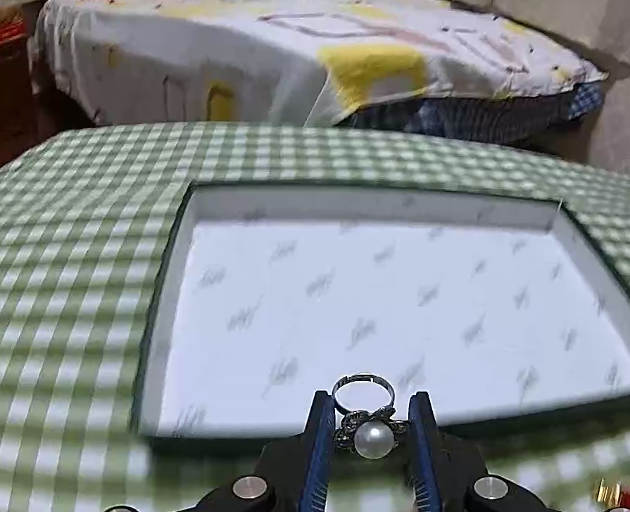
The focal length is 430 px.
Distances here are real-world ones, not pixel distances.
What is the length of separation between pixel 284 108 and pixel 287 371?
18.11 inches

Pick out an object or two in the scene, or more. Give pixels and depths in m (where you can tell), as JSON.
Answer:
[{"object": "pearl ring", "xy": [373, 434]}, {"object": "shallow white-lined tray", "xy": [612, 296], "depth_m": 0.284}]

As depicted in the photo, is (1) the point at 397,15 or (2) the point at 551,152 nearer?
(1) the point at 397,15

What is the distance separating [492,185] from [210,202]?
322 mm

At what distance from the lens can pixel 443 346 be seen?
25.9 cm

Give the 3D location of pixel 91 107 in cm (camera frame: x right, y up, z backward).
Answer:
(-78.8, 52.5, -130.4)

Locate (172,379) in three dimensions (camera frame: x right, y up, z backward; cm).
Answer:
(-8.2, -6.7, -22.9)

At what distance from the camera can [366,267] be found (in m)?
0.31

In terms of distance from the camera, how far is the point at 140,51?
2.920 ft

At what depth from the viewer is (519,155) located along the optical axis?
563mm

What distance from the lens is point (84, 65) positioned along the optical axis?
123.8cm

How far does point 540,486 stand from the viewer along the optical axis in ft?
0.61

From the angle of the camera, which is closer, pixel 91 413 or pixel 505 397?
pixel 91 413

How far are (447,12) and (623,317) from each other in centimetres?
149.5

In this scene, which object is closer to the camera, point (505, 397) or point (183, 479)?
point (183, 479)

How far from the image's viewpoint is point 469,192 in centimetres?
35.4

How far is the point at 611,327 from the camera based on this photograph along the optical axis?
0.28m

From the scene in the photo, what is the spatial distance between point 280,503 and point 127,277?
0.26 m
